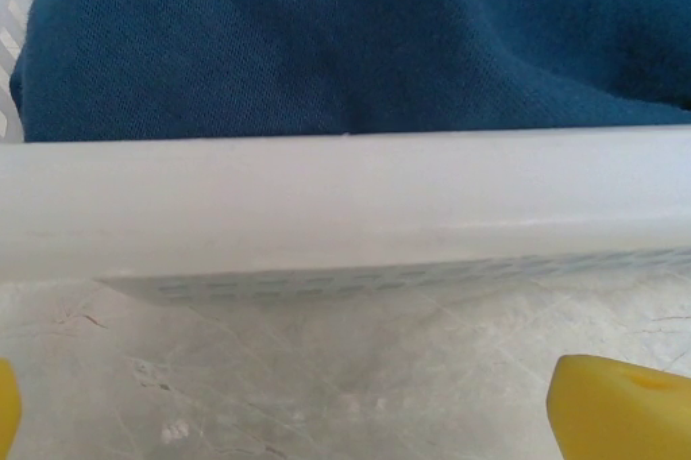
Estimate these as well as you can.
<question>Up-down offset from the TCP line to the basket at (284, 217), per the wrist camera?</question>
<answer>38 millimeters up</answer>
